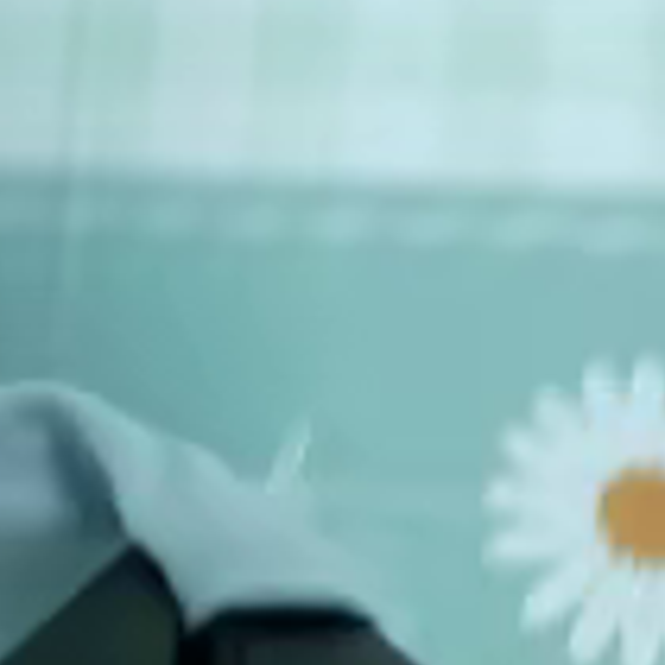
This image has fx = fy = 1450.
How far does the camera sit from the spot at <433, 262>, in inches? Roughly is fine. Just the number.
23
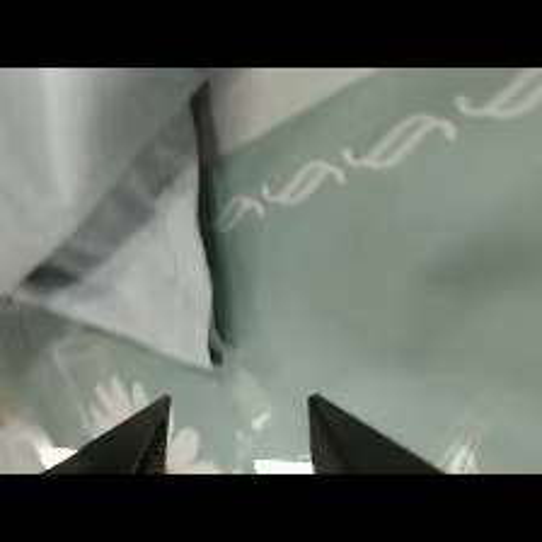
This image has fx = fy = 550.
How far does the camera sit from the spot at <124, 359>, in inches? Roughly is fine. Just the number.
11
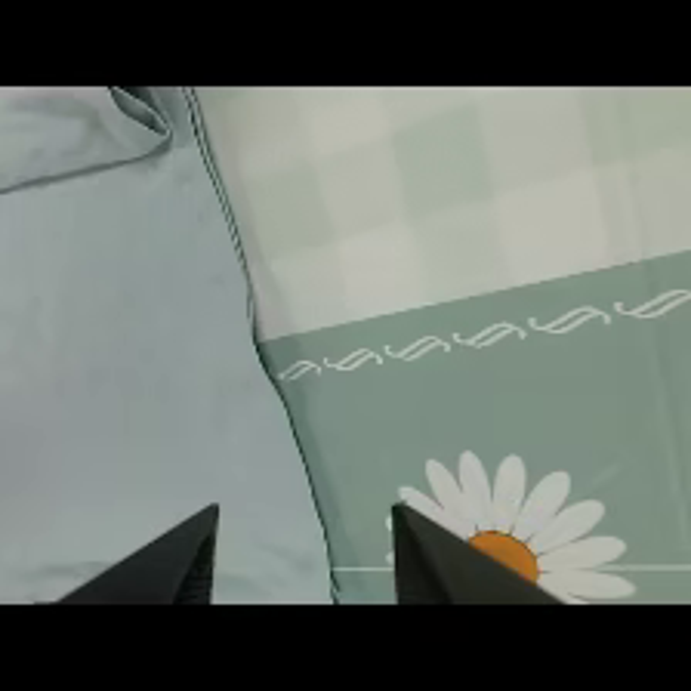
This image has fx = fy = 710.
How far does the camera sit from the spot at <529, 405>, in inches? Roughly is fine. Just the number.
13
